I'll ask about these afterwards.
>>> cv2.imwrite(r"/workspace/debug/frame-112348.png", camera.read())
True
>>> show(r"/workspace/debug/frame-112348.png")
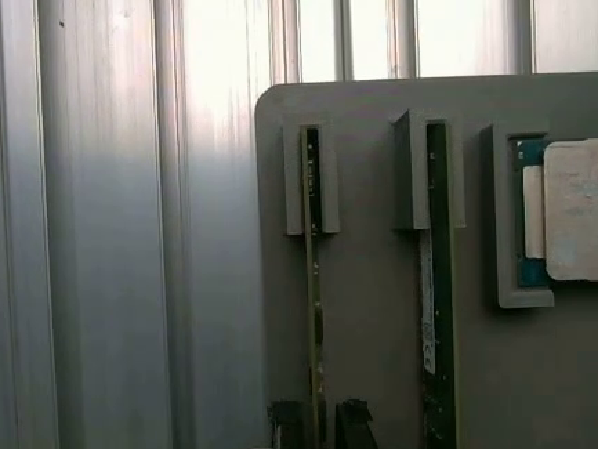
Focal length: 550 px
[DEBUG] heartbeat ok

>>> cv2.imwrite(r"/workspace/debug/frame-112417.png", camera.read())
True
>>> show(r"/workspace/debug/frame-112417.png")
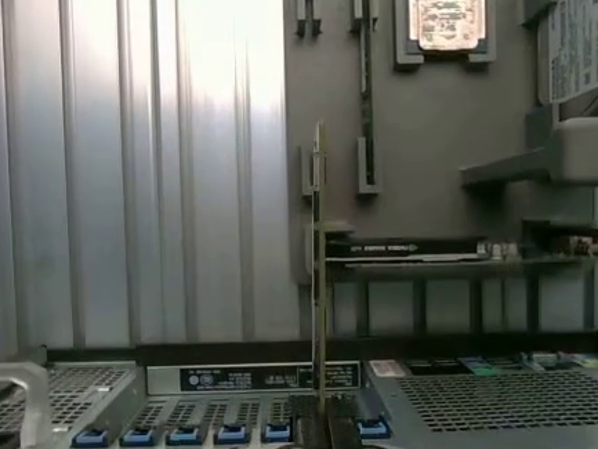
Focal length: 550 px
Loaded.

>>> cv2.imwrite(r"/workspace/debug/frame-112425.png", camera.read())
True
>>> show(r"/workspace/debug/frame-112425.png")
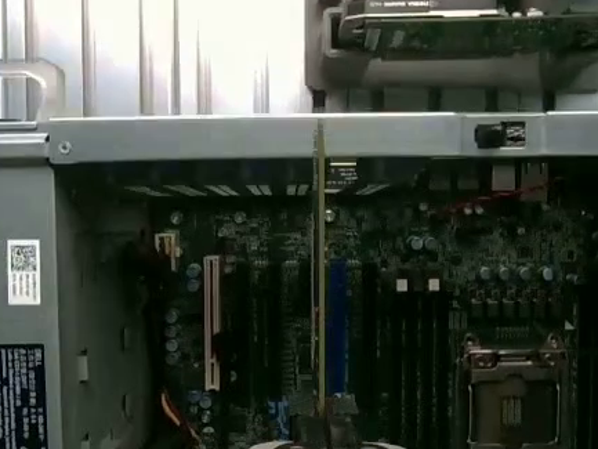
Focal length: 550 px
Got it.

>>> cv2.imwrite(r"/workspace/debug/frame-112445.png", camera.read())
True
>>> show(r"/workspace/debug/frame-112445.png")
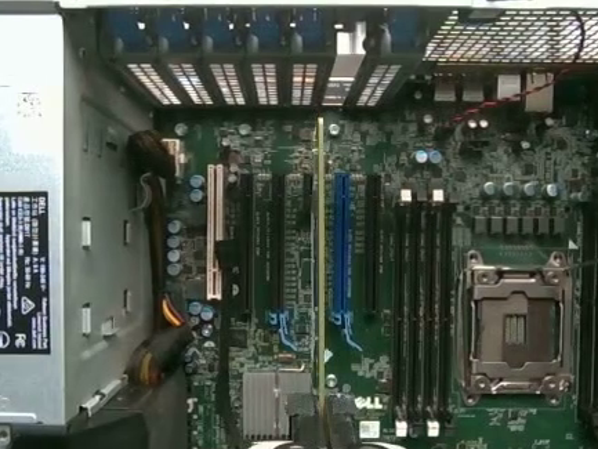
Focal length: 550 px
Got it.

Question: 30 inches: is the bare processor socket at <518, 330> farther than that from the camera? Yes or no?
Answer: No.

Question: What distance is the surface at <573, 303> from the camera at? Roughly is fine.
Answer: 14 inches.

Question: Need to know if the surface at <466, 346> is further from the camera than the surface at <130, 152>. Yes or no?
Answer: Yes.

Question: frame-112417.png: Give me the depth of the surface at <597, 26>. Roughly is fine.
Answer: 12 inches.

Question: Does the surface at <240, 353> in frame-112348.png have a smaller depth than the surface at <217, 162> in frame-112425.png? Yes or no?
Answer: Yes.

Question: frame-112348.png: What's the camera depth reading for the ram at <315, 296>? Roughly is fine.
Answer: 6 inches.

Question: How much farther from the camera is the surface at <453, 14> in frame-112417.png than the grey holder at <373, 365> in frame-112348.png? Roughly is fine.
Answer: 7 inches.

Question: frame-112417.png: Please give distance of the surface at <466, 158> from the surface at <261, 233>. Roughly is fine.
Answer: 6 inches.

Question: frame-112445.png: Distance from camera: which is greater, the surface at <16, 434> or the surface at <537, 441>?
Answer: The surface at <537, 441>.

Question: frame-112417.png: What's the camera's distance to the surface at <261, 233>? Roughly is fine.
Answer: 15 inches.

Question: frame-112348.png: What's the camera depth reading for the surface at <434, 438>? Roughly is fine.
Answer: 7 inches.

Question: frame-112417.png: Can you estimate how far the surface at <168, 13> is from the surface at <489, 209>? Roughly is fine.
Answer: 10 inches.

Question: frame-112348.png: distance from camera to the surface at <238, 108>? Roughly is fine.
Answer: 7 inches.

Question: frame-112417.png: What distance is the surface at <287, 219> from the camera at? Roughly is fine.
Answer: 15 inches.

